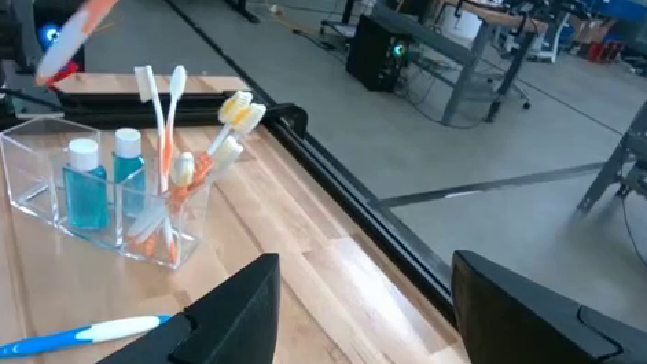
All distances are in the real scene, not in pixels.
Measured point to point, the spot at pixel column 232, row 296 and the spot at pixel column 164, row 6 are 4.6m apart.
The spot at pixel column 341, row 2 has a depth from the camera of 5.9m.
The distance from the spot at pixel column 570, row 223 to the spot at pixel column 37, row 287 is 2.8m.
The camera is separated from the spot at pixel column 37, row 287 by 0.4m.
